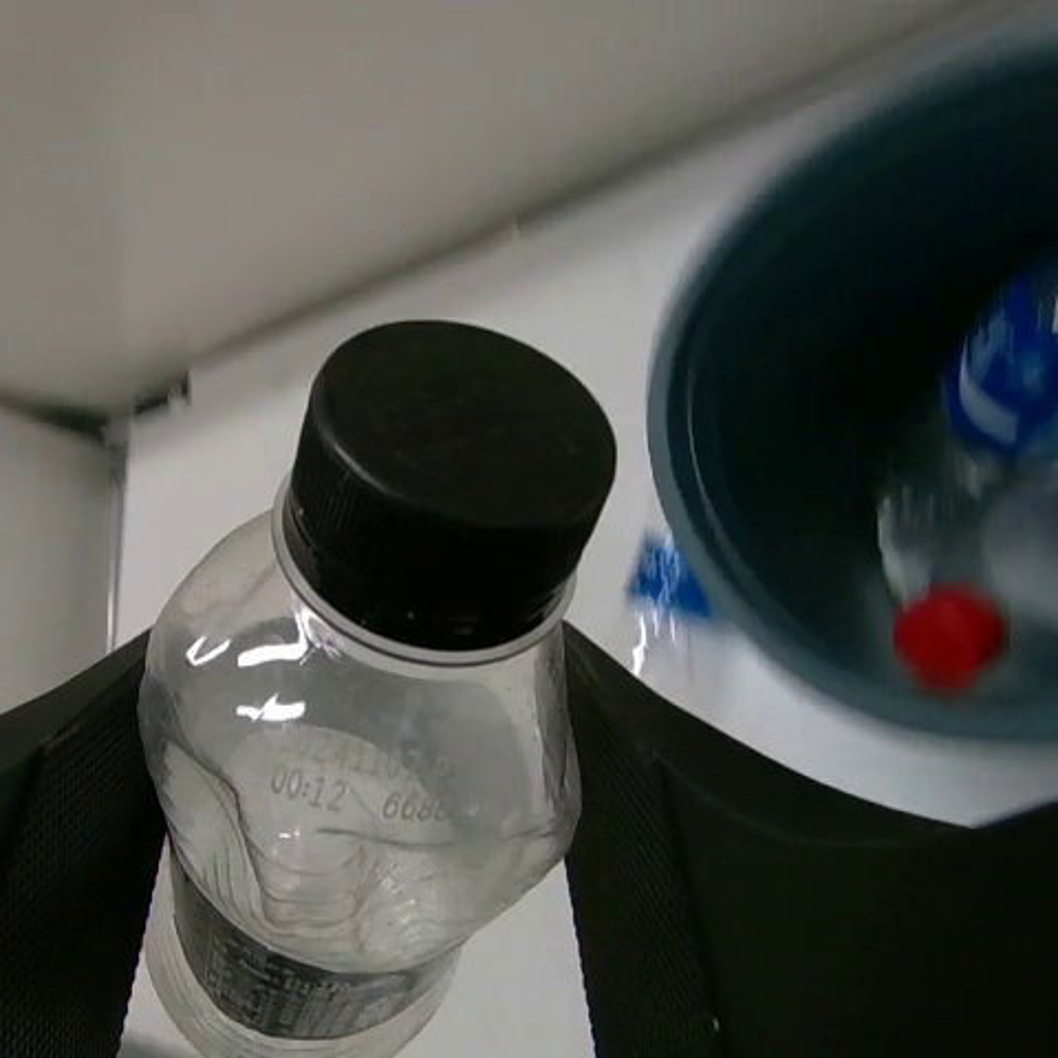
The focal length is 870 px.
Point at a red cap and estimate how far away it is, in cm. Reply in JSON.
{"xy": [951, 629], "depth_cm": 29.6}
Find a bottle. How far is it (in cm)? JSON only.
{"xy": [358, 737], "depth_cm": 9.9}
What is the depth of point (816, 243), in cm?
34.0
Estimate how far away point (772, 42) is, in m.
0.55
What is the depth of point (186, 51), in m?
0.53
